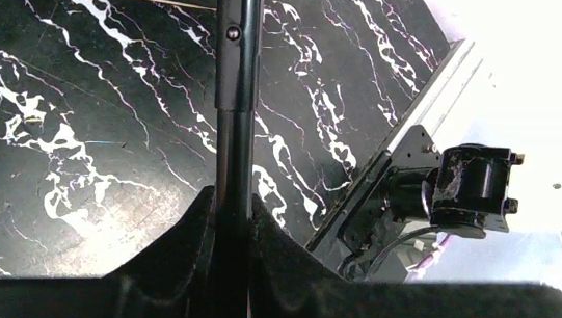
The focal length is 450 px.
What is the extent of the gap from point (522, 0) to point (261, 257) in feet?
2.098

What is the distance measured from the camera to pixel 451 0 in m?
0.648

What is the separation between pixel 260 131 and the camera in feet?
1.498

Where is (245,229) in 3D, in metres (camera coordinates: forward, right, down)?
(0.106, -0.008, 0.016)

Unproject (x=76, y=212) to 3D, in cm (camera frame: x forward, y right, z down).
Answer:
(34.5, -16.3, 4.3)

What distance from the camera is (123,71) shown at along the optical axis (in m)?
0.376

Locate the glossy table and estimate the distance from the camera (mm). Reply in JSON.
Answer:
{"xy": [14, 99], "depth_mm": 323}

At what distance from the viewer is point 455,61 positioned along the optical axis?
66.5 cm

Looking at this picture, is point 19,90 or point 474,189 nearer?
point 19,90

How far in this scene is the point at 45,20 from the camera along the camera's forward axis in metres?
0.340

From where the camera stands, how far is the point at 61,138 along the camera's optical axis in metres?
0.342

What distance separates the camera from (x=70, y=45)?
1.151 feet

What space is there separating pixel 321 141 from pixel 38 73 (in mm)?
294

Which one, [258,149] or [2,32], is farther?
[258,149]

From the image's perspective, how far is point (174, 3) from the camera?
0.410m

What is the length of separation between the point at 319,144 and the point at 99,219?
9.77 inches

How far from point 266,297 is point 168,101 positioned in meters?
0.379

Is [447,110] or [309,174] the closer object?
[309,174]
